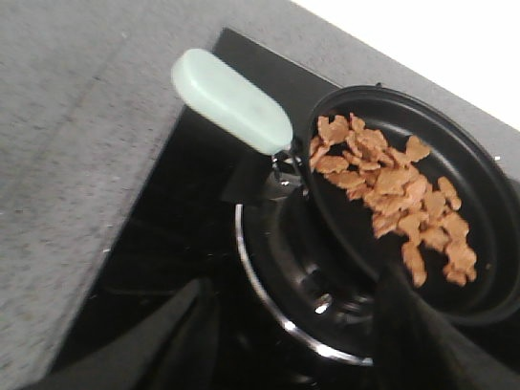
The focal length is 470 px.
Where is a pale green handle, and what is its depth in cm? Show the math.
Position in the image: (206, 83)
Edges: (175, 62), (289, 145)
Apparent size = sqrt((289 - 175)**2 + (145 - 62)**2) = 141 px
Physical size ~ 6.5 cm
Distance = focal length * physical size / apparent size = 470 * 6.5 / 141 = 21.7 cm
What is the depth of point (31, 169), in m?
0.271
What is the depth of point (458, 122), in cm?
52.7
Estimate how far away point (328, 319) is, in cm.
29.2
